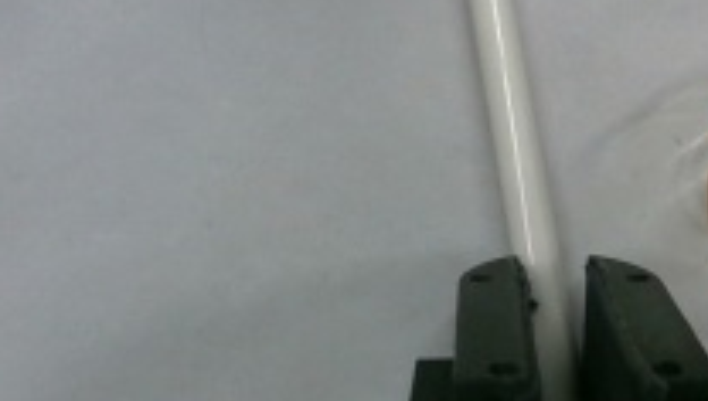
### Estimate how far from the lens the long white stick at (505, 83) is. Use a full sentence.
Seen from the camera, the long white stick at (505, 83) lies at a depth of 0.111 meters.

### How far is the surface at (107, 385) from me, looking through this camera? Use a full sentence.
The estimated depth of the surface at (107, 385) from the camera is 0.115 meters.

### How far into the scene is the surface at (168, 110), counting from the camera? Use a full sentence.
The picture puts the surface at (168, 110) at a depth of 0.117 meters.

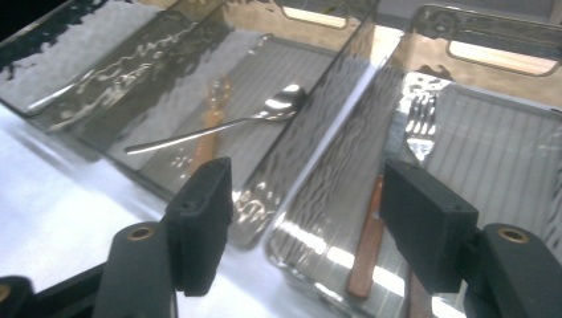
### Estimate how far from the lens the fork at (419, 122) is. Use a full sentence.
Seen from the camera, the fork at (419, 122) lies at a depth of 0.279 meters.

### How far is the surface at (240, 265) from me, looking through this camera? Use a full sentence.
The estimated depth of the surface at (240, 265) from the camera is 0.228 meters.

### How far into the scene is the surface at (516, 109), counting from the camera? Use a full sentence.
The picture puts the surface at (516, 109) at a depth of 0.272 meters.

